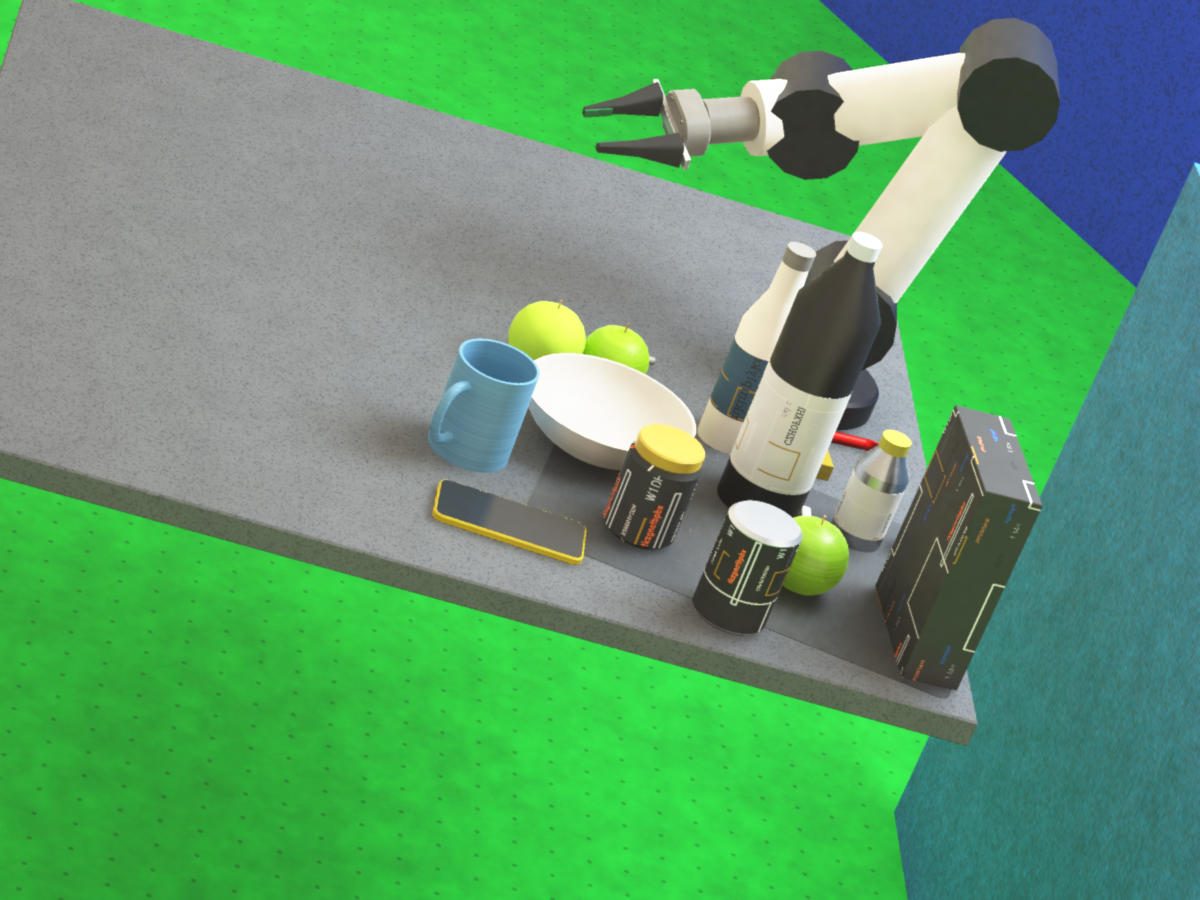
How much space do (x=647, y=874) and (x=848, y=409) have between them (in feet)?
2.759

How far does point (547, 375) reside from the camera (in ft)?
11.927

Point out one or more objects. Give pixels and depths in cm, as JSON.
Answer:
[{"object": "jar", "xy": [654, 487], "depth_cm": 342.7}, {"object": "bottle", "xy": [873, 493], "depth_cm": 357.7}]

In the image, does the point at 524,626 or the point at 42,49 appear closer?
the point at 42,49

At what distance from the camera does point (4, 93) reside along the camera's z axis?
384.9cm

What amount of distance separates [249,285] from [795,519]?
62.4 cm

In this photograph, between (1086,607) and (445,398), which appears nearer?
(445,398)

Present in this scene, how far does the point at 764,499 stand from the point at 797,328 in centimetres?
18.5

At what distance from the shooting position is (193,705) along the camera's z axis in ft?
14.378

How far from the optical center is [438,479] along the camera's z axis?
11.321ft

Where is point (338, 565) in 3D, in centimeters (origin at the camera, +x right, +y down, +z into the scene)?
(-24.1, 10.6, 329.8)

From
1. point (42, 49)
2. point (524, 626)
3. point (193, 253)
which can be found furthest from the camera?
point (524, 626)

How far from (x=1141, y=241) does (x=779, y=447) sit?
307.4cm

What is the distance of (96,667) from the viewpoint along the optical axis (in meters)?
4.383

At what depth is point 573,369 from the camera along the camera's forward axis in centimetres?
365.8

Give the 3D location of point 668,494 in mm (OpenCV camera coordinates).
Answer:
(66, 43, 3431)

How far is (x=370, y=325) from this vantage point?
3675 millimetres

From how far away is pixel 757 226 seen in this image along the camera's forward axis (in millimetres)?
4212
